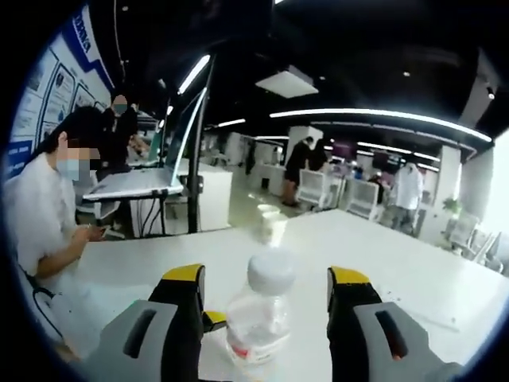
<question>In a depth map where nearer surfaces are rendered brighter, which of the paper cup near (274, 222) or the bottle near (258, 312) would appear brighter?</question>
<answer>the bottle</answer>
<question>If both were identical tools, which would look larger to this wrist camera, the bottle near (258, 312) or the paper cup?</question>
<answer>the bottle</answer>
